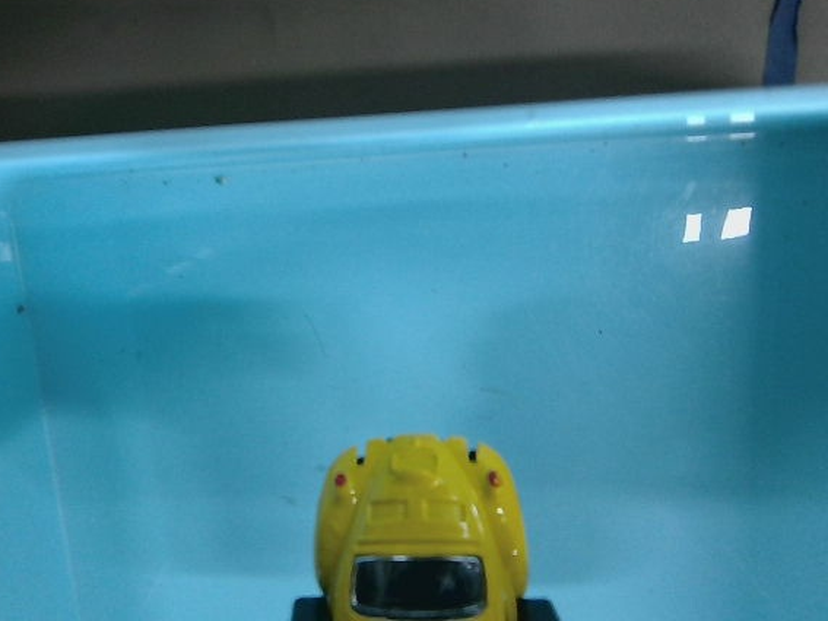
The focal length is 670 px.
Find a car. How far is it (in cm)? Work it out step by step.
Pixel: (422, 526)
Opposite edges: (317, 527), (524, 527)
Apparent size = 524 - 317 = 207 px
Real size ≈ 4.2 cm
Depth = focal length · real size / apparent size = 670 · 4.2 / 207 = 13.6 cm
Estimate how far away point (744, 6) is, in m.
0.200
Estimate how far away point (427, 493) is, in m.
0.131
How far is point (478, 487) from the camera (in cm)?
13.7
